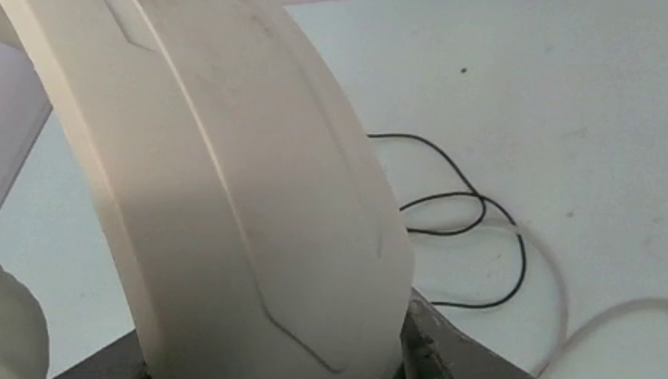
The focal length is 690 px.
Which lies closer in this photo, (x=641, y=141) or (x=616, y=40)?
(x=641, y=141)

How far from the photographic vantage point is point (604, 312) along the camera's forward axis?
1.435 ft

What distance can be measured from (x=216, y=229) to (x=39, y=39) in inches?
1.30

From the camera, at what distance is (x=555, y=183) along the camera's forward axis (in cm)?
50.1

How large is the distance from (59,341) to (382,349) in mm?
508

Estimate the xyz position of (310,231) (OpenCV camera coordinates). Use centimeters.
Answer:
(-0.3, 0.6, 9.4)

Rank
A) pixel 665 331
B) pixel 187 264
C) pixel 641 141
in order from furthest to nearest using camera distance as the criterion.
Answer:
pixel 641 141 > pixel 665 331 > pixel 187 264

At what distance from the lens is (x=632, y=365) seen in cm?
41.4

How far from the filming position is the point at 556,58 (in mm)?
568

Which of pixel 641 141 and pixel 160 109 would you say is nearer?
pixel 160 109

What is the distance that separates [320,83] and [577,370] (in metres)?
0.371

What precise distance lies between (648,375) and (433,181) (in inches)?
7.89

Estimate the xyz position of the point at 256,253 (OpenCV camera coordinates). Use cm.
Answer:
(-1.0, 0.8, 8.8)

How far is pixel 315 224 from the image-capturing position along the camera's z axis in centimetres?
9.5

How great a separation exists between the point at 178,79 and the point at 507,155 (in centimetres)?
46.1

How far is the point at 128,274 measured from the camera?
0.271ft

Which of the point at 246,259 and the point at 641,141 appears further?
the point at 641,141

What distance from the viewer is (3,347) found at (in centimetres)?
17.8

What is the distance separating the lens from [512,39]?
59.4 centimetres

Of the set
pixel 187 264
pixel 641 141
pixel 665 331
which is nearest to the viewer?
pixel 187 264

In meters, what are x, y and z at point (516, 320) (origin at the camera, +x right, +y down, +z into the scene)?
(0.118, 0.085, 0.449)

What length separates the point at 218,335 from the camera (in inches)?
3.35
